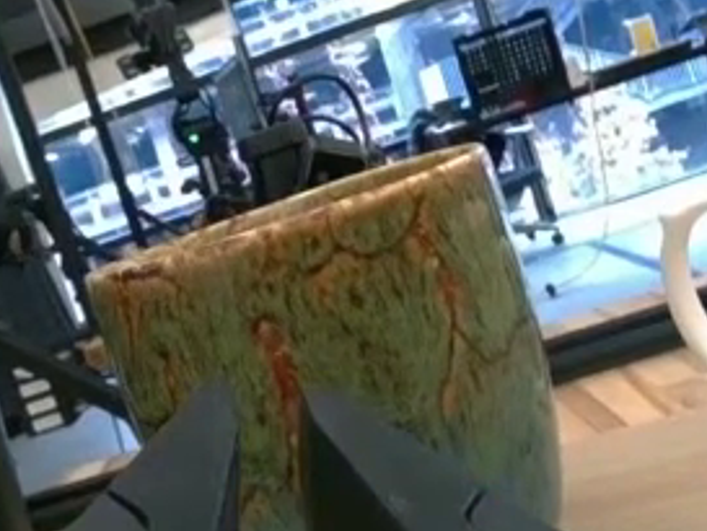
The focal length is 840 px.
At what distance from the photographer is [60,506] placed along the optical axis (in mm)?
811

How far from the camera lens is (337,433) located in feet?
0.301

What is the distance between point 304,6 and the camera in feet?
15.565

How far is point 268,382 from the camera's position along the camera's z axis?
16.9cm

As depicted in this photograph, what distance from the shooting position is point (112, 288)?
7.20 inches

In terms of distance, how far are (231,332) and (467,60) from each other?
15.586 feet

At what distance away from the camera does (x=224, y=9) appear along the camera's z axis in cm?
469.1

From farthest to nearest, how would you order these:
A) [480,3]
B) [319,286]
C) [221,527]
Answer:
1. [480,3]
2. [319,286]
3. [221,527]

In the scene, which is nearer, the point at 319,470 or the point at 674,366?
the point at 319,470

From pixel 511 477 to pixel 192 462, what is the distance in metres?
0.122

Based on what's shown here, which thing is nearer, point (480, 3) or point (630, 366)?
point (630, 366)

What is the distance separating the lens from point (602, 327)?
34.57 inches

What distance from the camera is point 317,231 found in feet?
0.538

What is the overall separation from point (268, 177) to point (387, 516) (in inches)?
22.22

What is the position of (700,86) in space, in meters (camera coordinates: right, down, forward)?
(1.845, -0.969, 4.974)

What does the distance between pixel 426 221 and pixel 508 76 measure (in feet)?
15.575

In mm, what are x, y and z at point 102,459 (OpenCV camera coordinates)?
(-295, 228, 956)

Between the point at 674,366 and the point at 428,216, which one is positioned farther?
the point at 674,366

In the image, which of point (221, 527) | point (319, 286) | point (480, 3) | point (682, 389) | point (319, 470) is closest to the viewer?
point (221, 527)

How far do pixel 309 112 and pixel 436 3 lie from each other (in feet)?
14.218

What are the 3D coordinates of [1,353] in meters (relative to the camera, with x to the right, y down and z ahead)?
(-0.345, 0.086, 0.784)

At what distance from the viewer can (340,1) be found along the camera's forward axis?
4754 millimetres

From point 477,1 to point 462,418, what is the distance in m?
4.878
